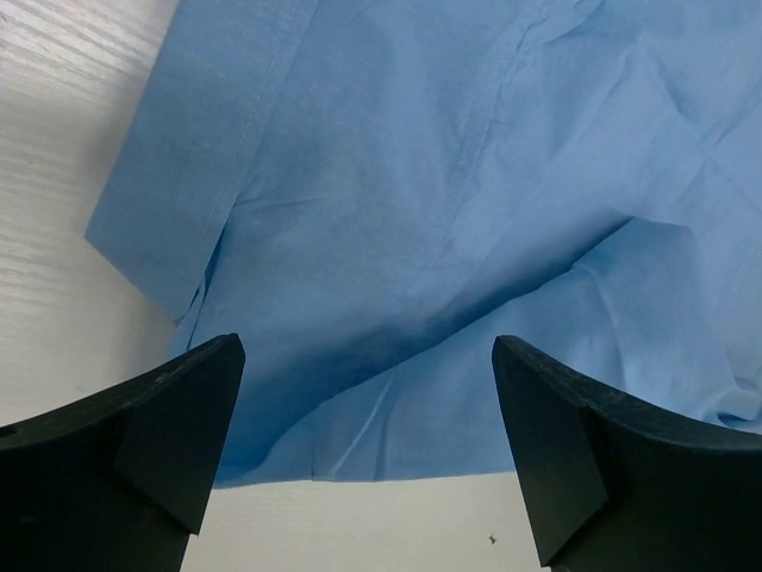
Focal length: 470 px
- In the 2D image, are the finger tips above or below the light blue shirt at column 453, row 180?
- Below
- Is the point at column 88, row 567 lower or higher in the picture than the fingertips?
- Lower
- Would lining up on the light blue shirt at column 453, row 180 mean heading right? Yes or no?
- Yes
